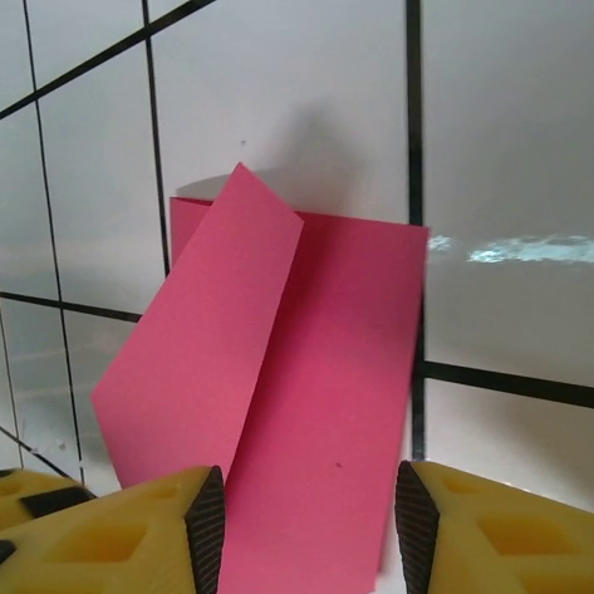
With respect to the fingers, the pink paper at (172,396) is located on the left.
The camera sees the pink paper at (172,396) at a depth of 13.9 centimeters.
